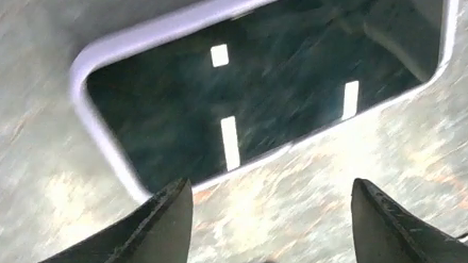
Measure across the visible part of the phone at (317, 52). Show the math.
True size ≈ 15.4 cm
Endpoints: (93, 135), (456, 1)
Size in the image = √((456 - 93)² + (135 - 1)²) = 387 px
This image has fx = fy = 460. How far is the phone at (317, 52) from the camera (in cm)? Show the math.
Depth = focal length · true size / size in the image = 460 · 15.4 / 387 = 18.3 cm
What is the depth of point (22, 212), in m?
0.183
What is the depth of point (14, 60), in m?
0.145
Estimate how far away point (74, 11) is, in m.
0.144
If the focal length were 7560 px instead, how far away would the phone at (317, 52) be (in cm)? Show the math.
Depth = focal length · true size / size in the image = 7560 · 15.4 / 387 = 300.8 cm
